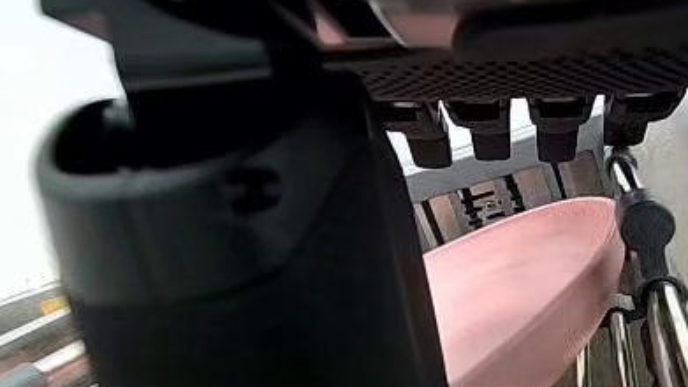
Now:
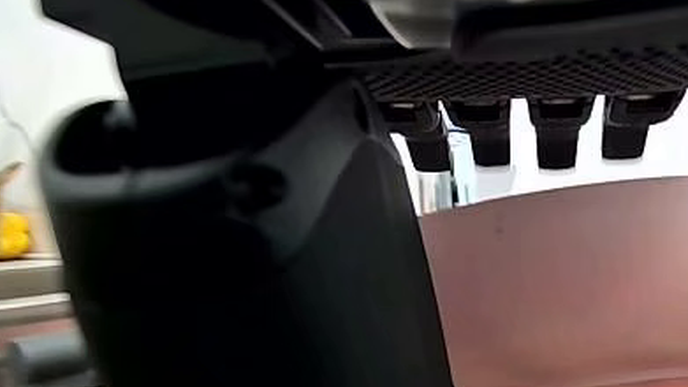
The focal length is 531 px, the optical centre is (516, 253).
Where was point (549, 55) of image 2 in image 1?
on the gripper
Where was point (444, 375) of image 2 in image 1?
on the gripper
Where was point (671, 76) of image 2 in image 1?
on the gripper
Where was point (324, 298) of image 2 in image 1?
on the gripper
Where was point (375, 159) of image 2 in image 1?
on the gripper
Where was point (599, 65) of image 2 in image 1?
on the gripper
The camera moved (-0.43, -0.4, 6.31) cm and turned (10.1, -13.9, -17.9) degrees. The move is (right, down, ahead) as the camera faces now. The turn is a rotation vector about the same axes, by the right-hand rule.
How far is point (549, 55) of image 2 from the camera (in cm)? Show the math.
Same point in image 1: it moves with the camera, so can't triangulate
Depth ≈ 6.3 cm
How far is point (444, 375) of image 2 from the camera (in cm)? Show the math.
Same point in image 1: it moves with the camera, so can't triangulate
Depth ≈ 7.9 cm
